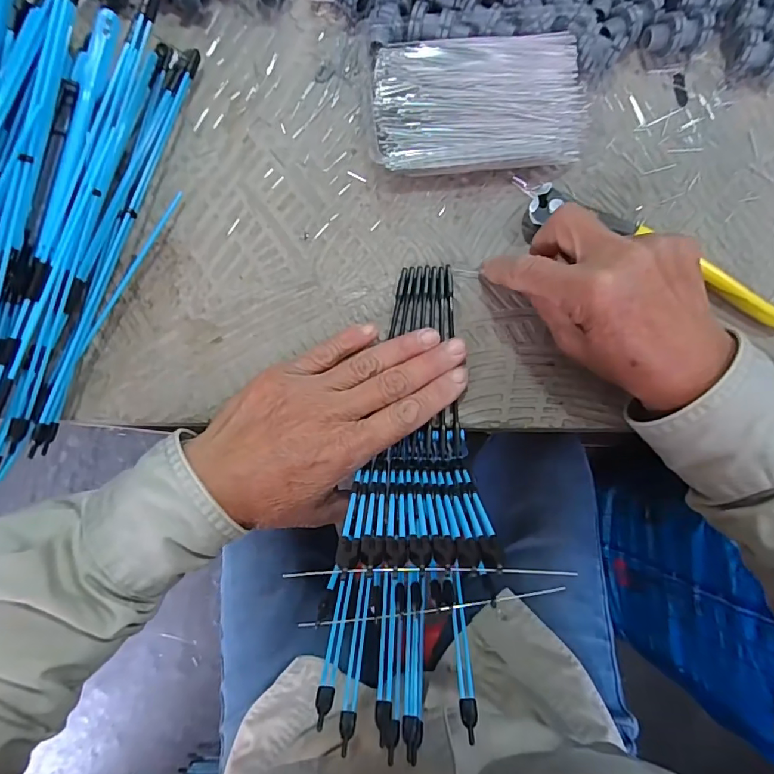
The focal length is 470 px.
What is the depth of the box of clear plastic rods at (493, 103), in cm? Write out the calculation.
Opposite edges: (372, 112), (587, 96)
True size: about 13.6 cm
Size in the image = sqrt((587 - 372)^2 + (112 - 96)^2) = 216 px
Distance = focal length * true size / size in the image = 470 * 13.6 / 216 = 29.6 cm
